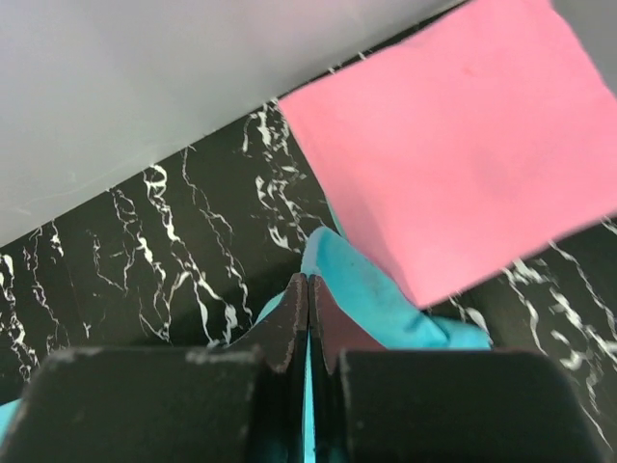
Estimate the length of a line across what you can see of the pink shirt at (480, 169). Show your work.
Real span ≈ 20.6 cm
Edges: (413, 36), (524, 257)
Span in pixels = √((524 − 413)² + (257 − 36)²) = 247 px
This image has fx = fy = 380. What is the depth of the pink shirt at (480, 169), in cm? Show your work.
Depth = focal length × real span / span in pixels = 380 × 20.6 / 247 = 31.7 cm
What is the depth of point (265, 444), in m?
0.047
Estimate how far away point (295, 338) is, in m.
0.087
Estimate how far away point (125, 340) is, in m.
0.379
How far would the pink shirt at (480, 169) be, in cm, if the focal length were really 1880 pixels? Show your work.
Depth = focal length × real span / span in pixels = 1880 × 20.6 / 247 = 156.8 cm
